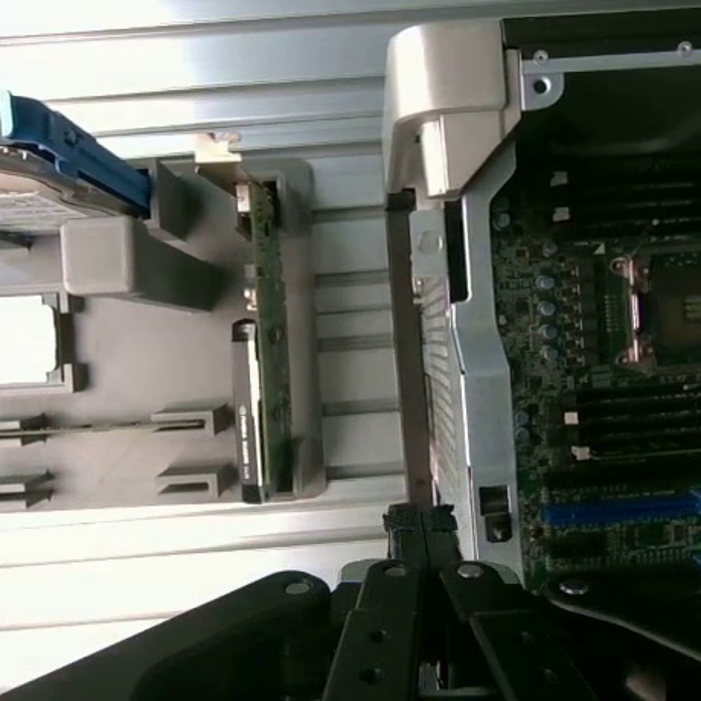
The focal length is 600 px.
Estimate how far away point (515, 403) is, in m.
0.356
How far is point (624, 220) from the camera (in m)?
0.352
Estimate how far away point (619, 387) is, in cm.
35.4
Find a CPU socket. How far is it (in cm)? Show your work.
Pixel: (698, 294)
Opposite edges: (689, 246), (699, 369)
Span in the image = √((699 − 689)² + (369 − 246)²) = 123 px
Actual span ≈ 7.3 cm
Depth = focal length × actual span ÷ span in the image = 600 × 7.3 ÷ 123 = 35.6 cm
